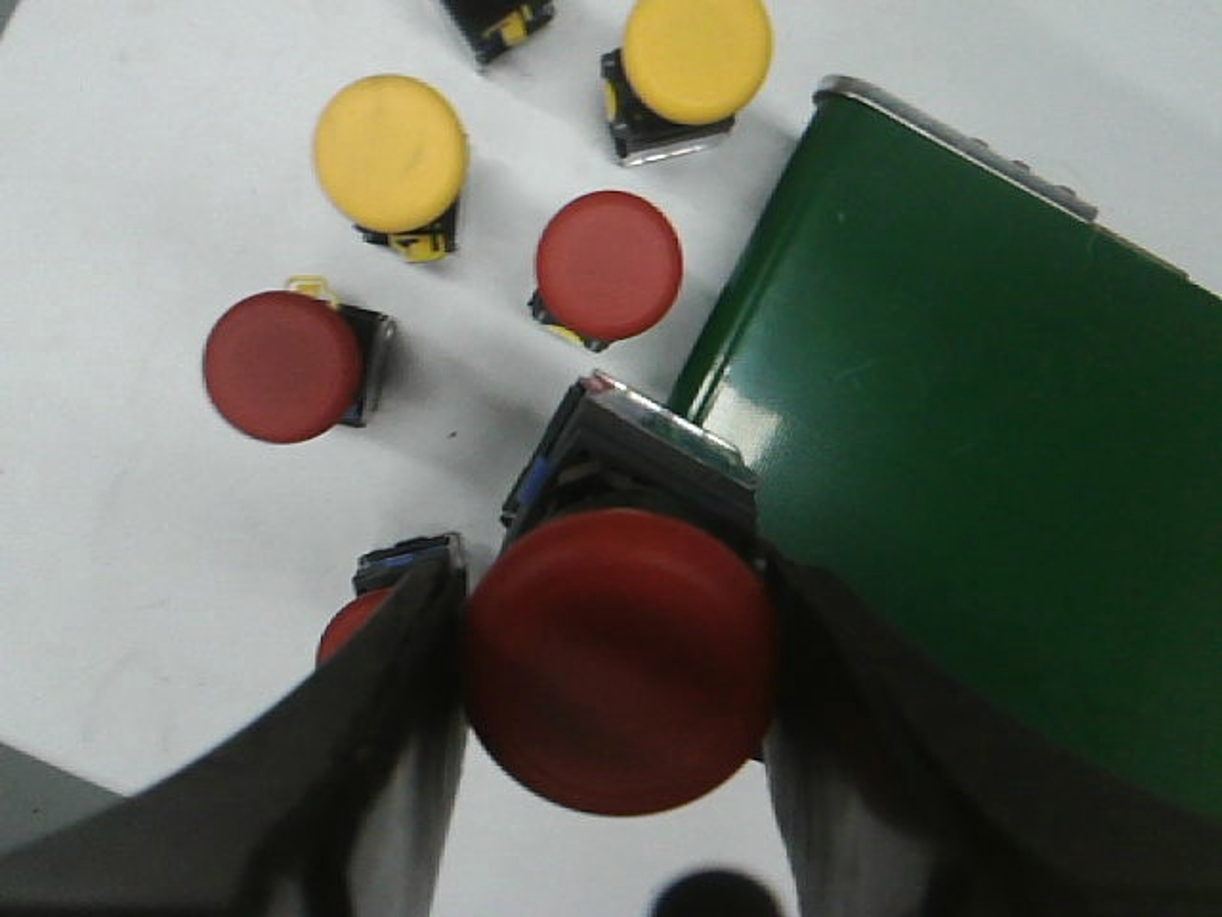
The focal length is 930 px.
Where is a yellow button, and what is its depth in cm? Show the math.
Pixel: (388, 134)
Edges: (365, 78), (415, 229)
Apparent size = √((415 - 365)² + (229 - 78)²) = 159 px
True size ≈ 3.8 cm
Depth = focal length · true size / apparent size = 930 · 3.8 / 159 = 22.2 cm
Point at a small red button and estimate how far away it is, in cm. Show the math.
Pixel: (608, 256)
Edges: (598, 191), (619, 339)
Apparent size = √((619 - 598)² + (339 - 191)²) = 149 px
True size ≈ 3.8 cm
Depth = focal length · true size / apparent size = 930 · 3.8 / 149 = 23.7 cm
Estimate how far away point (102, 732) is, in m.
0.316
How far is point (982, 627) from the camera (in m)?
0.262
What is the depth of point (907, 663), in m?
0.093
